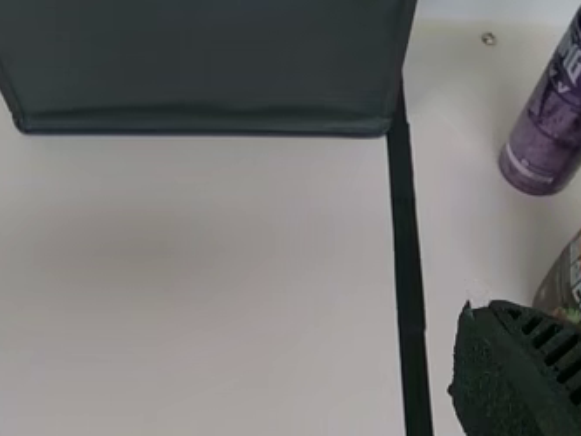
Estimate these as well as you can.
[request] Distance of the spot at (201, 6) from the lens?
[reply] about 43.2 cm
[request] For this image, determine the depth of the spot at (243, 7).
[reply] about 43.7 cm
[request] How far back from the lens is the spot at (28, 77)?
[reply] about 48.4 cm
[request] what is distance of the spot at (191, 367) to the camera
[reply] about 44.8 cm
